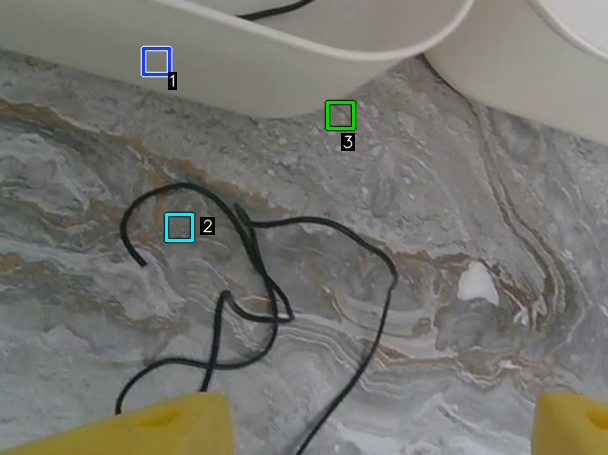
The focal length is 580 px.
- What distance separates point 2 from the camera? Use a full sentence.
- The distance from the camera to point 2 is 20.2cm.
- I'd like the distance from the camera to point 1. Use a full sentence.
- The distance from the camera to point 1 comes out to 16.7cm.
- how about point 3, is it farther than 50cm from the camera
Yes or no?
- No.
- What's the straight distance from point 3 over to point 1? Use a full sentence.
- Measured in 3D, the distance from point 3 to point 1 is 8.5cm.
